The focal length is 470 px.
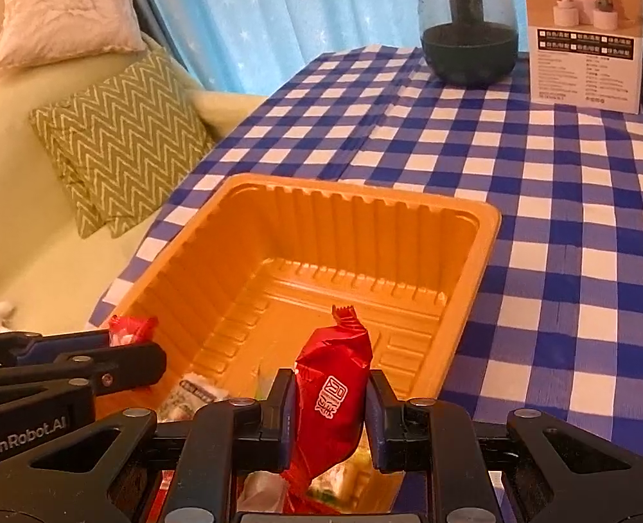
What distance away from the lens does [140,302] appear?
0.309 meters

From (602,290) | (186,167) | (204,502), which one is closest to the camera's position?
(204,502)

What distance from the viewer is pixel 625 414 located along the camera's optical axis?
23.0 centimetres

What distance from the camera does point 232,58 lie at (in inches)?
49.64

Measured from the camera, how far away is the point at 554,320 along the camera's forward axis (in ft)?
0.958

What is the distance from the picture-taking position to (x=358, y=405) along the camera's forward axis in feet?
0.432

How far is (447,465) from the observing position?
0.071 m

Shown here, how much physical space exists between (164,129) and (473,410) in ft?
3.645

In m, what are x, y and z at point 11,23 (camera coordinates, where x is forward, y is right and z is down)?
(1.018, -0.871, -0.668)

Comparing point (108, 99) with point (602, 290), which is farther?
point (108, 99)

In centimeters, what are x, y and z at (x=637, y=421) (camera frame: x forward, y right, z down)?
(22.4, 18.3, 9.3)

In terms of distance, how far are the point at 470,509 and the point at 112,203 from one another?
1211mm

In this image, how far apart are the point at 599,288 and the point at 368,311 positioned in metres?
0.168

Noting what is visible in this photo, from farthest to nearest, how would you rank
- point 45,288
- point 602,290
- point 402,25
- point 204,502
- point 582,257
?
point 45,288
point 402,25
point 582,257
point 602,290
point 204,502

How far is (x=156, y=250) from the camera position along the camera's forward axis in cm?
44.5

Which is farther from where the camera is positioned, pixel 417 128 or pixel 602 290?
pixel 417 128

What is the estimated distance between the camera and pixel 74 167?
1099mm

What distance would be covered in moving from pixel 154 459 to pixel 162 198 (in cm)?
117.6

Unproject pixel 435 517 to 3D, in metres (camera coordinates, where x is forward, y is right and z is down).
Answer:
(0.059, 0.016, 0.036)

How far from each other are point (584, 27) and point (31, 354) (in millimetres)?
550

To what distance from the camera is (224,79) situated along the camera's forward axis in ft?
4.338

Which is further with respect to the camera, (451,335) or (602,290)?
(602,290)

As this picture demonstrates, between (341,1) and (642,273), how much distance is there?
884mm
